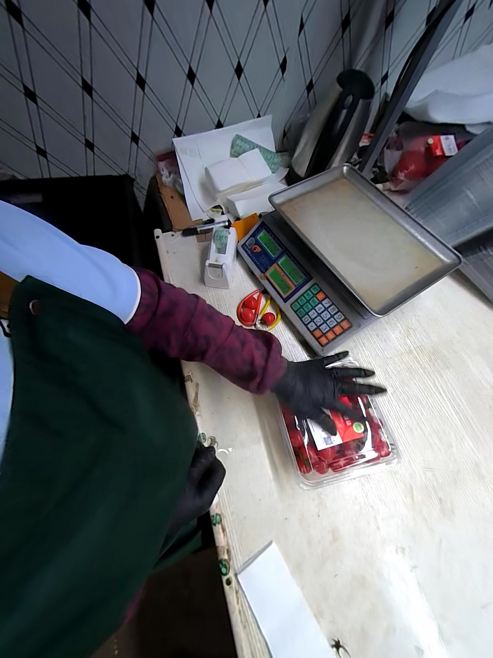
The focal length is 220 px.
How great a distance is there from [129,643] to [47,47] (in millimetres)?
1883

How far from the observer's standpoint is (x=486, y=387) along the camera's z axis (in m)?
0.445

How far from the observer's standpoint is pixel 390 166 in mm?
693

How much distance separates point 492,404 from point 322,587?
458mm

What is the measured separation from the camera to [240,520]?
0.351 meters

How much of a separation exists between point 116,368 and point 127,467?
3.66 inches

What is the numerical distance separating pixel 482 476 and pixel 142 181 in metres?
1.124

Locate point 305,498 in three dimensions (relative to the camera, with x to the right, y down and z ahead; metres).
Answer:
(0.100, 0.287, 0.365)

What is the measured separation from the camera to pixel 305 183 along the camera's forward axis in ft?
1.591

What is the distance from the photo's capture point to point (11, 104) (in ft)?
1.615

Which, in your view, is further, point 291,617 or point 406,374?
point 406,374

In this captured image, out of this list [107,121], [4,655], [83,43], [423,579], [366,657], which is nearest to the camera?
[4,655]

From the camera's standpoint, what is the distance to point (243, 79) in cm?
57.6

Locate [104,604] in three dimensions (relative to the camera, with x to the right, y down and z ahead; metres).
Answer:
(-0.107, 0.207, 0.162)

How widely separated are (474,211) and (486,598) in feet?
2.189

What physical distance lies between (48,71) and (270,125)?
0.536 metres

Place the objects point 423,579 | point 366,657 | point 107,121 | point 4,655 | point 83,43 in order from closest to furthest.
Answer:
point 4,655, point 366,657, point 423,579, point 83,43, point 107,121

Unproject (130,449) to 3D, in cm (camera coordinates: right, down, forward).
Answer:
(-11.1, 11.5, 20.6)

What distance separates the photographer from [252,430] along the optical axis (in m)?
0.398

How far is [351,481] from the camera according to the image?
37.6 centimetres

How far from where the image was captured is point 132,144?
62.8 centimetres

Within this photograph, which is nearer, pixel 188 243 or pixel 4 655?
pixel 4 655

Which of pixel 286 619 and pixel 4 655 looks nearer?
pixel 4 655
